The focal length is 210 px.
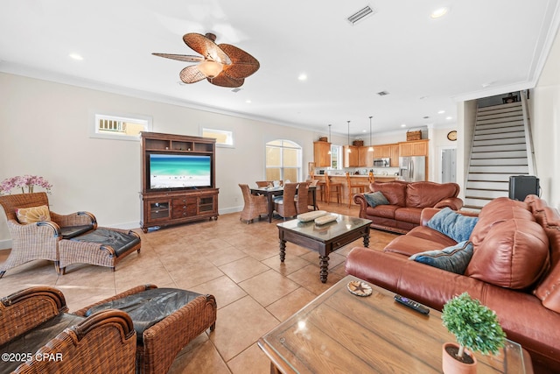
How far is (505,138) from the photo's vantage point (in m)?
5.77

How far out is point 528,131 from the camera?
4.93m

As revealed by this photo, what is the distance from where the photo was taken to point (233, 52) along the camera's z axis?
2.26 m

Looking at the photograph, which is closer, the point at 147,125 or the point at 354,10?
the point at 354,10

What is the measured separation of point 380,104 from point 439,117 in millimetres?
2965

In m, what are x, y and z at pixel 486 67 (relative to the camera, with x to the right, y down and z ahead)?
(3.38, -1.94, 3.50)

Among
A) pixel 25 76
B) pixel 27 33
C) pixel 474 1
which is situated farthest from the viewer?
pixel 25 76

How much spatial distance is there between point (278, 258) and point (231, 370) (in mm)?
1625

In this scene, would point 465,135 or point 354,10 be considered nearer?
point 354,10

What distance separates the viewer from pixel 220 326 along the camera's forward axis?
5.57 feet

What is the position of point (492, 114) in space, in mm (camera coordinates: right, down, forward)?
(6273, -2147, 6340)

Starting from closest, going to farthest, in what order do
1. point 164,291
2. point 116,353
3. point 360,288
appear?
1. point 116,353
2. point 360,288
3. point 164,291

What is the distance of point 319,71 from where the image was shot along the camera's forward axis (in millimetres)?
3564

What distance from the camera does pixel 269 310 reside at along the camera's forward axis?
1.88 meters

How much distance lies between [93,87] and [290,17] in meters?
3.93

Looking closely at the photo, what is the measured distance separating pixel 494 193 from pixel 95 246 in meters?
7.62

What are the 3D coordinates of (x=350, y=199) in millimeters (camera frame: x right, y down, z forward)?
(2252, 392, 6855)

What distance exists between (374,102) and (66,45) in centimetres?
565

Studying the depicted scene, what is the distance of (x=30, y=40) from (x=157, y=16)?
1.88 m

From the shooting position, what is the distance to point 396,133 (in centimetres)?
911

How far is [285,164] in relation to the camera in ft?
24.8

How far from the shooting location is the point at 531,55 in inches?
123
